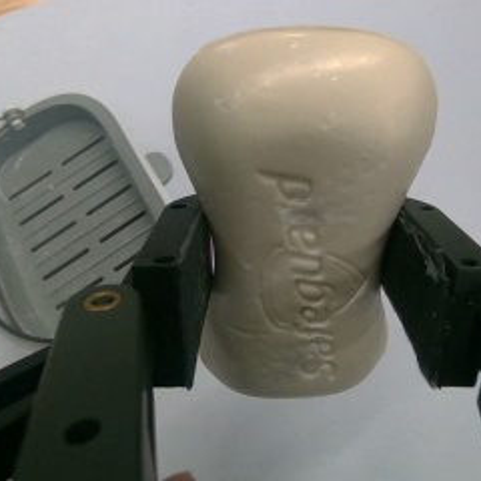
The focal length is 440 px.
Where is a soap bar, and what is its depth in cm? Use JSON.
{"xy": [303, 103], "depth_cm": 7.8}
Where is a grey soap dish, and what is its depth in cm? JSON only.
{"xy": [53, 197], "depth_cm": 21.1}
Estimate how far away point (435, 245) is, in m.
0.084
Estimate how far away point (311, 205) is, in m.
0.088
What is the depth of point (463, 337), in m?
0.080
